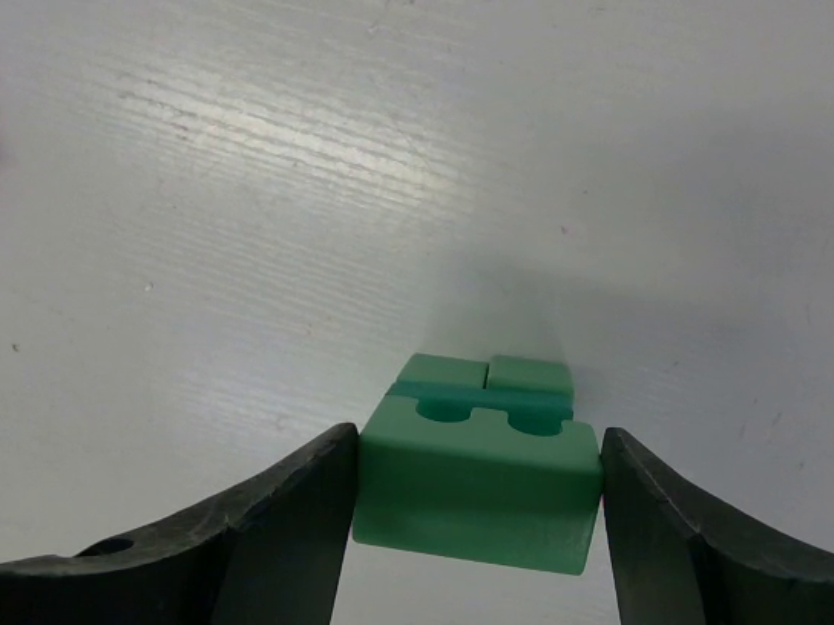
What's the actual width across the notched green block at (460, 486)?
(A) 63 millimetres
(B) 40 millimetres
B
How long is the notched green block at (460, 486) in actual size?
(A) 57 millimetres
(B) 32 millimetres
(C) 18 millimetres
A
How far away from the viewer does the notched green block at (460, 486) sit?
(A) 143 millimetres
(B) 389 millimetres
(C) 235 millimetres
A
